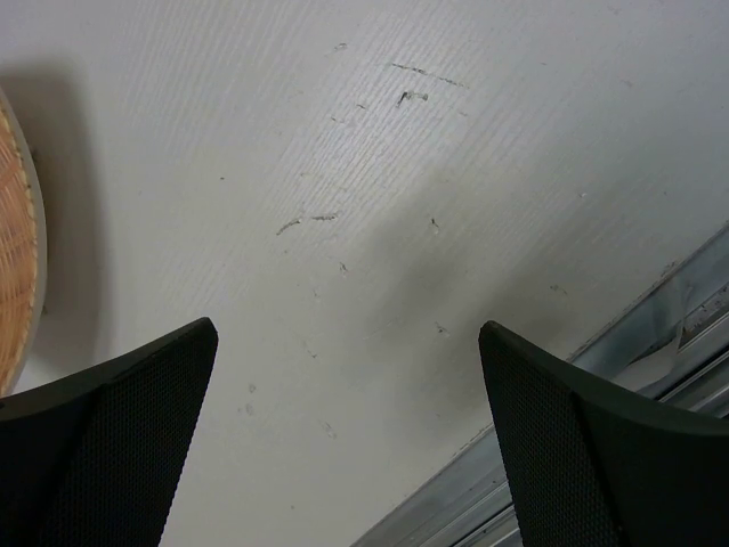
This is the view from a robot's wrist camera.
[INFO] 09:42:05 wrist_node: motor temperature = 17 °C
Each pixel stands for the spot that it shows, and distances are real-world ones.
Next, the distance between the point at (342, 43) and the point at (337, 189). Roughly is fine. approx. 6 centimeters
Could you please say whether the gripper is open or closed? The gripper is open.
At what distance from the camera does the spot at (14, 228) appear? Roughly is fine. approx. 29 centimeters
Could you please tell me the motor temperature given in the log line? 17 °C
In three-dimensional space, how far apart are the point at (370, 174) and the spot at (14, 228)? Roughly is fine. approx. 24 centimeters
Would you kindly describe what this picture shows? Two dark gripper fingers are seen over a scuffed, pale surface, with part of a round, woven-looking tan object at the left edge and grey metallic rails at the lower right.
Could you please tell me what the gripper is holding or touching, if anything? Nothing that can be seen
